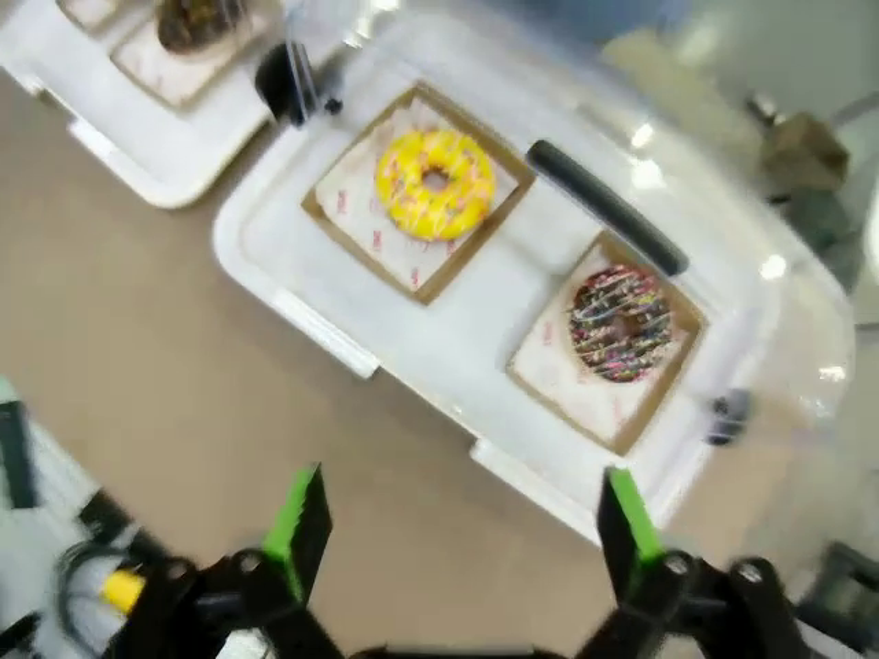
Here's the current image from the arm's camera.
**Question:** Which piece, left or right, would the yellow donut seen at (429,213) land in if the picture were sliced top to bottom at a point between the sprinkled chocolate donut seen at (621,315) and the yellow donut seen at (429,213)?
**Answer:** left

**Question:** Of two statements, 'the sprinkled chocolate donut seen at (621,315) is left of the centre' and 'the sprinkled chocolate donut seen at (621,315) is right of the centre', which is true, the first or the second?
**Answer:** the second

